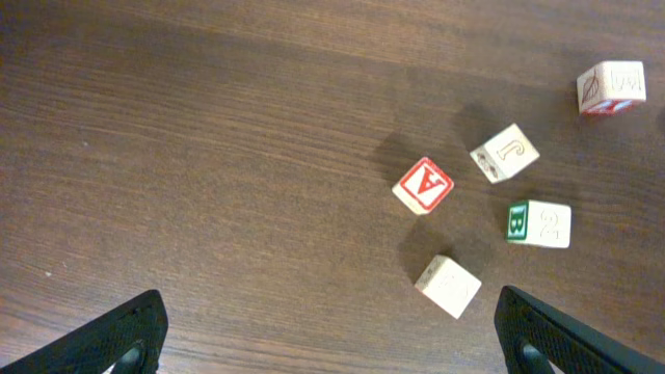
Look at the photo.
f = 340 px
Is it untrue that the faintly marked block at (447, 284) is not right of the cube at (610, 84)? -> No.
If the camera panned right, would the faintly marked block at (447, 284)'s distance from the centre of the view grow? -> No.
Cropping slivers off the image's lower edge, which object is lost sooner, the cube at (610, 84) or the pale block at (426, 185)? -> The pale block.
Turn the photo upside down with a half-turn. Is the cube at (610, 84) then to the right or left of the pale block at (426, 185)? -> Left.
